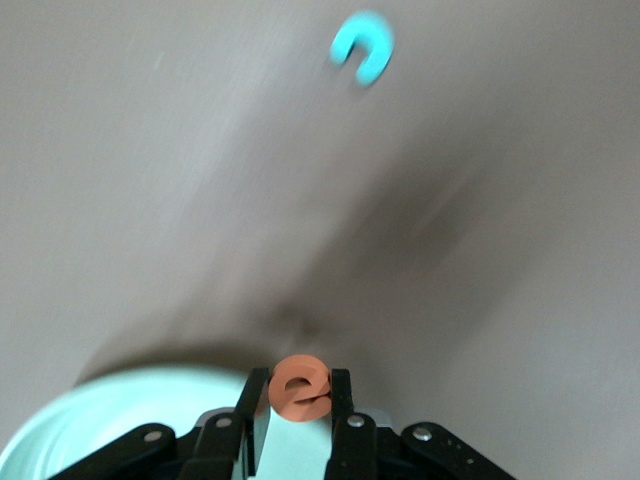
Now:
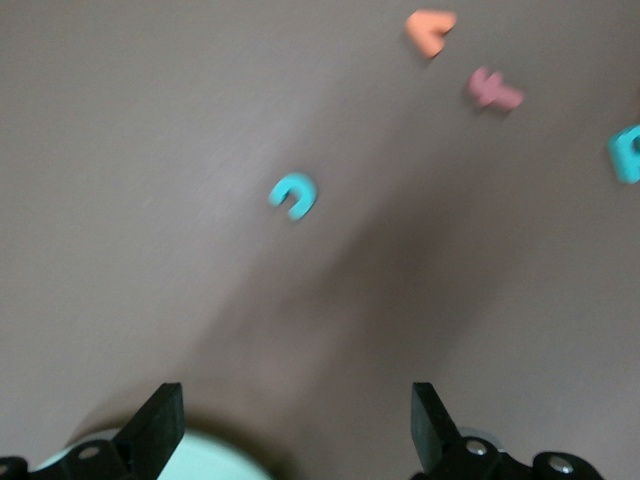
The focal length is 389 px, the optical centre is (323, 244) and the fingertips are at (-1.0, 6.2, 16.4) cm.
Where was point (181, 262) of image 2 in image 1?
[208, 147]
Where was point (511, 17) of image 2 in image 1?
out of view
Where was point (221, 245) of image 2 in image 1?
[262, 123]
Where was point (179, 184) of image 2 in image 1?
[203, 30]
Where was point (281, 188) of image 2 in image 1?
[346, 36]
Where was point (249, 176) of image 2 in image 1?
[301, 18]
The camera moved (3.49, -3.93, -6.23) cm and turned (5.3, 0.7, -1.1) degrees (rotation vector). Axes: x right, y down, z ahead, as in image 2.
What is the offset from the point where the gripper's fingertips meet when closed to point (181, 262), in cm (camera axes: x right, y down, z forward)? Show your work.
In image 1: (208, 147)
Lens distortion: small
Corrected for the turn = (208, 147) rotated by (-5.3, -0.7, 1.1) degrees = (207, 182)
Parallax in y = 182 − 262 = -80 px
Pixels from centre = 182 − 244 = -62 px
Depth = (focal length × move down − pixels from centre × move ahead) / parallax = (389 × (-3.93) − (-62) × (-6.23)) / (-80) = (-1528.77 − 386.26) / (-80) = -1915.03 / (-80) = 23.9 cm
Right of the camera = (x − centre x) × depth / focal length = (181 − 323) × 23.9 / 389 = -8.7 cm
Down from the camera = (y − centre y) × depth / focal length = (262 − 244) × 23.9 / 389 = 1.1 cm
From the fingertips = (right, down, depth) − fingertips = (-8.7, 1.1, 23.9) − (-1.0, 6.2, 16.4) = (-7.7, -5.1, 7.5) cm
If I closed now, would that point be between the fingertips? no
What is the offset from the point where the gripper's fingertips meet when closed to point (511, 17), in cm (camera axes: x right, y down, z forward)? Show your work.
In image 1: out of view, so can't triangulate
Estimated depth ≈ 22.6 cm
Right of the camera ≈ 11.1 cm
Down from the camera ≈ -13.4 cm
From the fingertips = (right, down, depth) − fingertips = (11.1, -13.4, 22.6) − (-1.0, 6.2, 16.4) = (12.1, -19.6, 6.2) cm
If I closed now, would that point be between the fingertips? no
